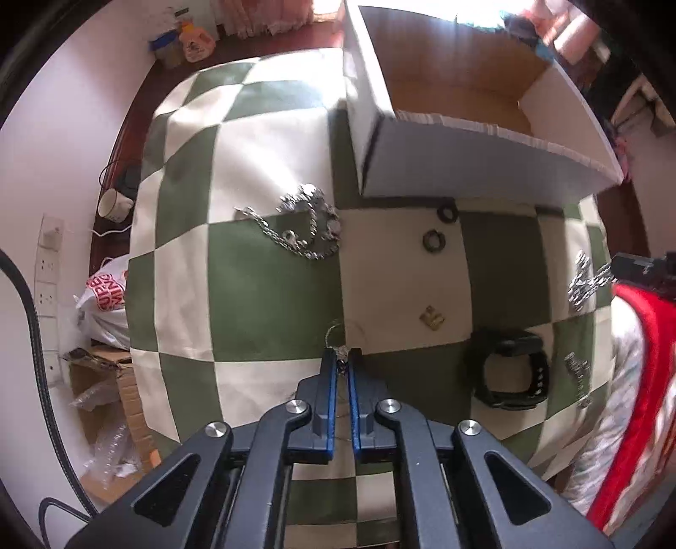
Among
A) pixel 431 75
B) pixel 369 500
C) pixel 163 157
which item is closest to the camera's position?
pixel 369 500

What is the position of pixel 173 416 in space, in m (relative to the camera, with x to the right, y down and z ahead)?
(-0.133, 0.102, 0.156)

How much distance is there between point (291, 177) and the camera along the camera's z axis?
0.459ft

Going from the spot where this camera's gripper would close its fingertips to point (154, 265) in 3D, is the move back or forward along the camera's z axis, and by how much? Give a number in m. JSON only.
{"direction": "forward", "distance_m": 0.033}

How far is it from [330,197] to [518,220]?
13.1 centimetres

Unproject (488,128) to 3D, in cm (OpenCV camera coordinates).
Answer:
(5.6, -6.0, 7.3)

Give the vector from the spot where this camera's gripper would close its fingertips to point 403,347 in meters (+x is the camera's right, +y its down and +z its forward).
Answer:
(0.035, -0.002, 0.005)

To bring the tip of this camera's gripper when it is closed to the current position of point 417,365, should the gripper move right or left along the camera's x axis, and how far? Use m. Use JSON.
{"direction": "right", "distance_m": 0.043}

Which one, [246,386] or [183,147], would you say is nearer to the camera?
[246,386]

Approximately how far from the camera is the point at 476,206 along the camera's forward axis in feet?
0.48

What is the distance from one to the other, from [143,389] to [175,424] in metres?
0.05

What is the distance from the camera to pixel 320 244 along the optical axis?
0.14m

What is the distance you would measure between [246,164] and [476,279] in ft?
0.52

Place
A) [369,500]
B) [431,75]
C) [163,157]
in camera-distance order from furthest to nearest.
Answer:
1. [163,157]
2. [431,75]
3. [369,500]

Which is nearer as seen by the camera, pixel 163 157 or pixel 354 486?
pixel 354 486

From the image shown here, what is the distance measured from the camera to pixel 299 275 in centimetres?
13.6

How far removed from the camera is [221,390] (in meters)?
0.13

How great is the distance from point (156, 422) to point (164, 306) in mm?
115

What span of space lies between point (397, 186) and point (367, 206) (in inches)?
0.84

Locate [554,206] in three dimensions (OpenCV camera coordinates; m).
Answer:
(0.171, -0.065, 0.146)

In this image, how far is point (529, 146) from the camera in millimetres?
77

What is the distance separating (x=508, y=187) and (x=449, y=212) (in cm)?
4.2

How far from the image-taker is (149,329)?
163mm

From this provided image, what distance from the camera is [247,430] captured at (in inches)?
2.81

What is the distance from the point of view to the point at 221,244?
0.444 feet

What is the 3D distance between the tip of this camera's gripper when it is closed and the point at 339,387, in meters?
0.02

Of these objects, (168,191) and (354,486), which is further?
(168,191)
